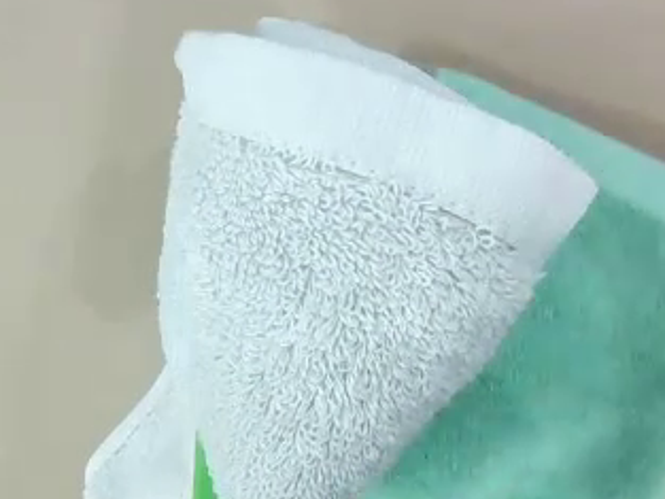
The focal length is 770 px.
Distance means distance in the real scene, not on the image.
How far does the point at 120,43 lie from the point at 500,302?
9.86 inches

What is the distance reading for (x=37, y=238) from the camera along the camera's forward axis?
341 millimetres

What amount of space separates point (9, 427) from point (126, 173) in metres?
0.15

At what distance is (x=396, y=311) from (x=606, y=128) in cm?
21.6

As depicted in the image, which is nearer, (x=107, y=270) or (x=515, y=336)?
(x=515, y=336)

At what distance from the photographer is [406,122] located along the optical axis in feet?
0.40

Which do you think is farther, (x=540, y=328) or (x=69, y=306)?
(x=69, y=306)

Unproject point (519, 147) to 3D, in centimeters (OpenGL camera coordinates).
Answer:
(3.0, 1.6, -12.0)

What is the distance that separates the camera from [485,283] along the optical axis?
121mm

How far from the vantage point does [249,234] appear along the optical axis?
124 mm

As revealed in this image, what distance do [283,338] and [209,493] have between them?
0.03 meters

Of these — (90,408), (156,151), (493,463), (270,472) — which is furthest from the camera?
(90,408)

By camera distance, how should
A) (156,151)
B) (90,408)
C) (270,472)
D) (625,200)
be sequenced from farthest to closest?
1. (90,408)
2. (156,151)
3. (625,200)
4. (270,472)

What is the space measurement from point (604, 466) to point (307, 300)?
0.736ft

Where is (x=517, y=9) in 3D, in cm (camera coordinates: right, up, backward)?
(7.6, 9.7, -29.7)

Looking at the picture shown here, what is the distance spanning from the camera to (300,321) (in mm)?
120

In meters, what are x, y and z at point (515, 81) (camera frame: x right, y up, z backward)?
(0.074, 0.067, -0.302)

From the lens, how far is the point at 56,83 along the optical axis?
0.33 metres

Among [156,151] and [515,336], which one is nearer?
[515,336]

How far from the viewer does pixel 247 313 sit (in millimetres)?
123

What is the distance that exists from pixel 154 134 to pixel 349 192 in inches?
8.78

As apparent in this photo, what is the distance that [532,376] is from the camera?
296 millimetres

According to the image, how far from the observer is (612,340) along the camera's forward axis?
11.33 inches
